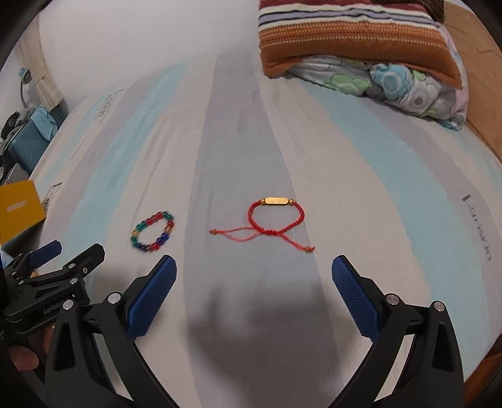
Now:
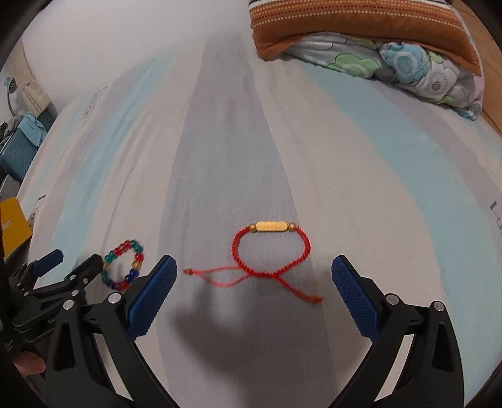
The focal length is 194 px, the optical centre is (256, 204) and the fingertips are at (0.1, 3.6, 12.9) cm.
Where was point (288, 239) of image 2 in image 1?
[288, 209]
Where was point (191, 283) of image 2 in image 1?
[215, 239]
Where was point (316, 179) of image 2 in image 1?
[310, 171]
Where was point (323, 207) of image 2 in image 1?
[314, 190]
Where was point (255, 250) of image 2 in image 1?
[265, 216]
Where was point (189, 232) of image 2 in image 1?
[213, 205]
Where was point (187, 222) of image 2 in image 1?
[212, 198]
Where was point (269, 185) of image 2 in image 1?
[275, 174]
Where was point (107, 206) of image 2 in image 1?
[136, 189]
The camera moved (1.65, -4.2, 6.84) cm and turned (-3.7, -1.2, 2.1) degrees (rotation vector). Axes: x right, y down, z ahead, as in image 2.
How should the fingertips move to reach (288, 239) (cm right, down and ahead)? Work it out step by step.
Match in image 1: (288, 209)
Lens distortion: small
Without the rotation = (288, 209) rotated by (3.7, 1.2, -2.1) degrees = (292, 195)
Parallax in y = 195 - 239 = -44 px
Pixels from centre = 195 - 204 = -9 px
Depth = (focal length × move down - pixels from centre × move ahead) / parallax = (194 × (-4.2) - (-9) × 6.84) / (-44) = (-814.8 - (-61.56)) / (-44) = -753.24 / (-44) = 17.1 cm
Right of the camera = (x - centre x) × depth / focal length = (288 - 256) × 17.1 / 194 = 2.8 cm
Down from the camera = (y - centre y) × depth / focal length = (239 - 204) × 17.1 / 194 = 3.1 cm
From the fingertips = (right, down, depth) - fingertips = (2.8, 3.1, 17.1) - (0.1, 3.6, 12.9) = (2.7, -0.5, 4.2) cm
Would the fingertips close on that exact spot? no
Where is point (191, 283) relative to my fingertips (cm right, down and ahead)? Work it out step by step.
Match in image 1: (215, 239)
Lens distortion: too large to triangulate
Depth by eye ≈ 15.6 cm
Right of the camera ≈ -5.8 cm
Down from the camera ≈ 7.0 cm
From the fingertips = (right, down, depth) - fingertips = (-5.8, 7.0, 15.6) - (0.1, 3.6, 12.9) = (-5.9, 3.4, 2.7) cm
Would the fingertips close on that exact spot? no
